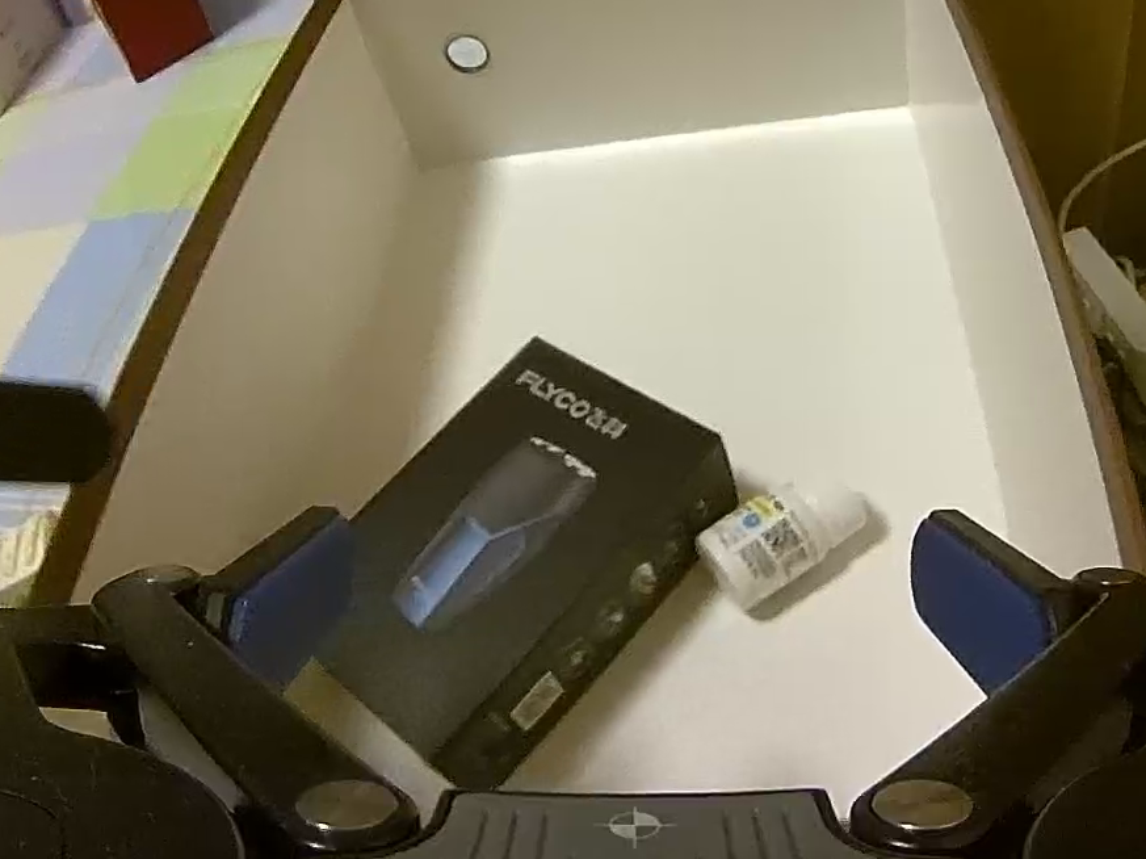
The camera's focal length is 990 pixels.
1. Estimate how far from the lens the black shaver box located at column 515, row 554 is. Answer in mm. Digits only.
269
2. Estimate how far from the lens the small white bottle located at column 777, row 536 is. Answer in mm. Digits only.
276
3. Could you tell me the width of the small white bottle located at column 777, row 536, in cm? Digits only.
2.7
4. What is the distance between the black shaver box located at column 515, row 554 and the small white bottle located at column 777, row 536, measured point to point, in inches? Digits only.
3.0
